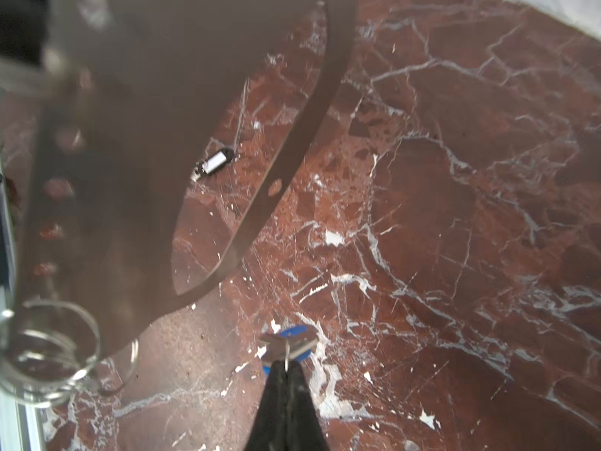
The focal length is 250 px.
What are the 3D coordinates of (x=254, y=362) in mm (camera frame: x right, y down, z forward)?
(-44, 119, 232)

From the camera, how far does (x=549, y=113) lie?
0.942 ft

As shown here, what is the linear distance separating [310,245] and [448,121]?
8.05 inches

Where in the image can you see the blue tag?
(287,343)

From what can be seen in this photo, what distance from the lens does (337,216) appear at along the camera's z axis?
0.273 metres

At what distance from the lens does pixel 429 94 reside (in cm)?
31.3

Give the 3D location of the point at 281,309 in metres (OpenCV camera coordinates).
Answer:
(-0.020, 0.077, 0.246)

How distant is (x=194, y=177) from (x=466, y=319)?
31.5 centimetres

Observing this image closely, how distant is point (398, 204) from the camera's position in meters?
0.270

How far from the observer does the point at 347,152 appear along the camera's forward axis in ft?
0.980

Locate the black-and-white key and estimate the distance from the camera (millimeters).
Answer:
(214, 162), 309 millimeters

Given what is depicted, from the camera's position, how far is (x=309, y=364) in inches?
8.95

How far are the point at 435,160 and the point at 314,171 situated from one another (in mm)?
129

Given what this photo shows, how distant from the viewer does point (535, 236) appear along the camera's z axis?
0.247 m

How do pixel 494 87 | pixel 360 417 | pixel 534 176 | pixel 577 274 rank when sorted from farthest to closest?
pixel 494 87
pixel 534 176
pixel 577 274
pixel 360 417

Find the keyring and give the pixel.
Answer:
[118, 176]

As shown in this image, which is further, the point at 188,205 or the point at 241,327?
the point at 188,205

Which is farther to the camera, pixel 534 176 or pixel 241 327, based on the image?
pixel 534 176

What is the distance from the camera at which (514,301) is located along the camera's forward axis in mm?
230

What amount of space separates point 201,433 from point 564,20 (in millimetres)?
578
